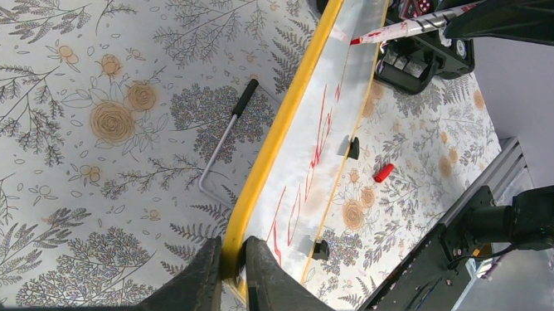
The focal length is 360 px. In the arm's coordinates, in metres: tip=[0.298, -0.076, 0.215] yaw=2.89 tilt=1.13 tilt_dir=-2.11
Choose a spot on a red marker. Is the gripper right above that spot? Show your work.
Red marker: at (384, 173)
Spot straight below the gripper: (125, 257)
Error right in the picture ≈ 0.361 m
Error up in the picture ≈ 0.127 m
Picture right, in the arm's axes = (cos(yaw), sin(yaw)) = (cos(2.89), sin(2.89)) = (-0.969, 0.249)
Picture up, in the arm's axes = (-sin(yaw), cos(yaw)) = (-0.249, -0.969)
Move = error right · picture right + error up · picture up = 0.361 · (-0.969, 0.249) + 0.127 · (-0.249, -0.969) = (-0.381, -0.033) m
Goal = tip + move = (0.298, -0.076) + (-0.381, -0.033) = (-0.083, -0.109) m
Distance to move = √((-0.381)² + (-0.033)²) = 0.382 m
Lined up (within 0.02 m)? 0.382 ≥ 0.02, so no
